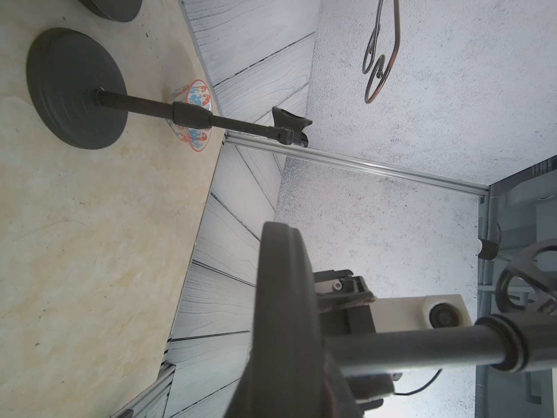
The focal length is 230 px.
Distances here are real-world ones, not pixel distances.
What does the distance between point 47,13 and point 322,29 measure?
16.18 inches

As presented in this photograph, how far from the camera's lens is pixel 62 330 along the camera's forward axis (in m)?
0.310

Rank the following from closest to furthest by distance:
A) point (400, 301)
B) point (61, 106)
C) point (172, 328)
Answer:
point (400, 301)
point (61, 106)
point (172, 328)

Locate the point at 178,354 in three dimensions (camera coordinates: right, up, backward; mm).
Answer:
(-306, -418, -703)

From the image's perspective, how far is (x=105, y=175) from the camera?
340mm

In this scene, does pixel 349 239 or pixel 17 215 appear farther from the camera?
pixel 349 239

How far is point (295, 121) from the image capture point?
291mm

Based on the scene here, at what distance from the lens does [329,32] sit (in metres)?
0.472

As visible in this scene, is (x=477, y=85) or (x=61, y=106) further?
(x=477, y=85)

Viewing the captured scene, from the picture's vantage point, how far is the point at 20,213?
0.803 feet

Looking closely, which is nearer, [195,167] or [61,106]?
[61,106]

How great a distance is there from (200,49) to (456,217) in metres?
0.935

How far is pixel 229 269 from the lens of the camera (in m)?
0.765

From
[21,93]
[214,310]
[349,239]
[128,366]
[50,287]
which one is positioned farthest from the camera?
[349,239]

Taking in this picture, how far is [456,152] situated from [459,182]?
184 millimetres

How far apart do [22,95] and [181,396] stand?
0.767 meters

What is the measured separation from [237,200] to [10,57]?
0.616 meters

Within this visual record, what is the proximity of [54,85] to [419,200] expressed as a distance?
0.946 meters

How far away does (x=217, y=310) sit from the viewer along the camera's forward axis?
73.5 centimetres

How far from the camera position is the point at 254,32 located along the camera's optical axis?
50.0 cm

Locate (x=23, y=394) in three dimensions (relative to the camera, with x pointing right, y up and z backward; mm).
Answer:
(-299, -203, -272)

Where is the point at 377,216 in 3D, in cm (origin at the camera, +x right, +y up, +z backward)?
(35.4, -2.8, -81.7)

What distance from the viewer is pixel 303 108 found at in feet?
2.195
